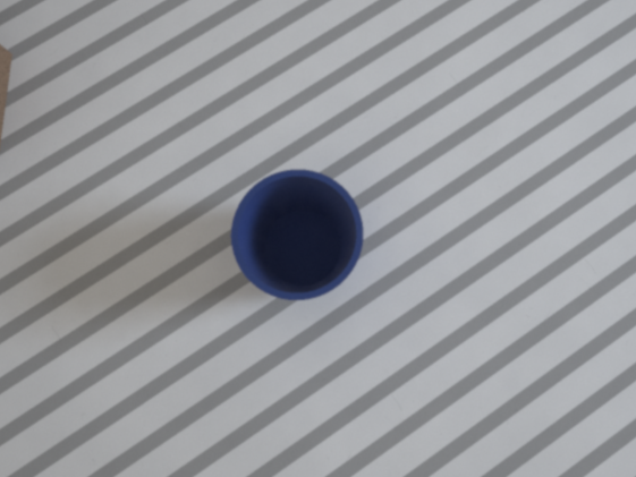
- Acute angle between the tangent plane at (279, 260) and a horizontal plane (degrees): 0 deg
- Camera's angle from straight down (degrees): 7 deg
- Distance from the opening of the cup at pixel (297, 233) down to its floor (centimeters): 7.1 cm
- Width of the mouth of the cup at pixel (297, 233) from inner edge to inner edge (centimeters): 6.7 cm
